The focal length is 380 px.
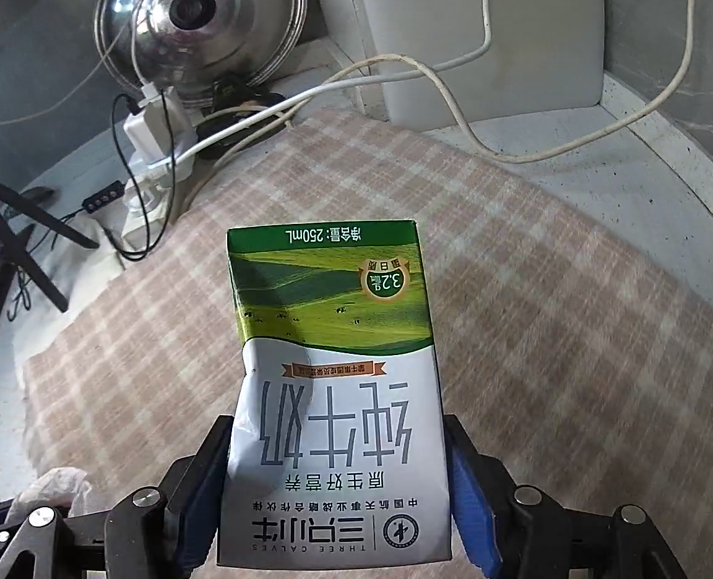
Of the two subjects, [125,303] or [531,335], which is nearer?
[531,335]

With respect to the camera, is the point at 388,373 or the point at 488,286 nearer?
the point at 388,373

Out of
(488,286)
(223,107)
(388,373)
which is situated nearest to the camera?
(388,373)

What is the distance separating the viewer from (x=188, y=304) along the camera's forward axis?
0.275m

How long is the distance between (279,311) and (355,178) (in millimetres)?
241

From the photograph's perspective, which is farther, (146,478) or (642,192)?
(642,192)

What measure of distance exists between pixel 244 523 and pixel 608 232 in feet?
0.934

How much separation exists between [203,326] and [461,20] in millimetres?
342

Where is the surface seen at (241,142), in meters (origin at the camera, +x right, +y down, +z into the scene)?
(-0.125, -0.166, 0.389)

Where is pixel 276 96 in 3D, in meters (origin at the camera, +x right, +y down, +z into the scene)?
(-0.098, -0.249, 0.438)

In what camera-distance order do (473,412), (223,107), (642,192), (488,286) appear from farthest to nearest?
(223,107), (642,192), (488,286), (473,412)

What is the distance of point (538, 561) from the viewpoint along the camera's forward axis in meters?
0.050

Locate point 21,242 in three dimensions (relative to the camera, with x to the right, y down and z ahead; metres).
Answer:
(-0.551, -0.096, 0.449)

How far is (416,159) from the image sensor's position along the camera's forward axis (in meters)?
0.320

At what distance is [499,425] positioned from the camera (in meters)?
0.186

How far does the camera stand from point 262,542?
7.8 cm

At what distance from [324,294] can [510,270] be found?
17.5cm

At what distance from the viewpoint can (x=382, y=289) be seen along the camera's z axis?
108mm

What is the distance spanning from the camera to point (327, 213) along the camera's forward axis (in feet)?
0.990

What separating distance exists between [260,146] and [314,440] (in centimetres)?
37.0

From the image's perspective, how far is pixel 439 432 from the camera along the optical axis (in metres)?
0.092

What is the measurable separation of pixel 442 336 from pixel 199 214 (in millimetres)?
247

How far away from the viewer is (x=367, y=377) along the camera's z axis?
0.098 metres
